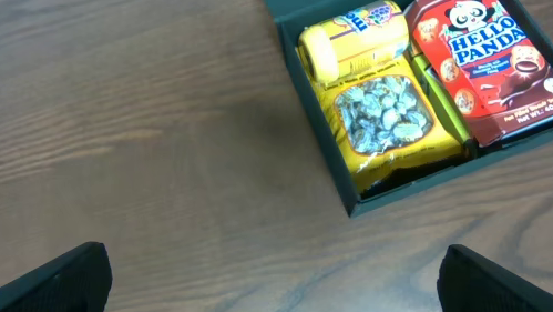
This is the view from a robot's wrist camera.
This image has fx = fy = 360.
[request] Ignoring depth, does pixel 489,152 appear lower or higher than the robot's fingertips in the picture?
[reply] In the picture, pixel 489,152 appears higher than the robot's fingertips.
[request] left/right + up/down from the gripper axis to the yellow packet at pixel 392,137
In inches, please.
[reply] It's 4.4in right and 2.9in down.
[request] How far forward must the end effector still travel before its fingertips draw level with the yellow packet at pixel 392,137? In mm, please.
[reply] The yellow packet at pixel 392,137 is 224mm ahead.
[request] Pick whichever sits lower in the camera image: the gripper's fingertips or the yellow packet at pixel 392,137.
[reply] The gripper's fingertips are lower in the camera image.
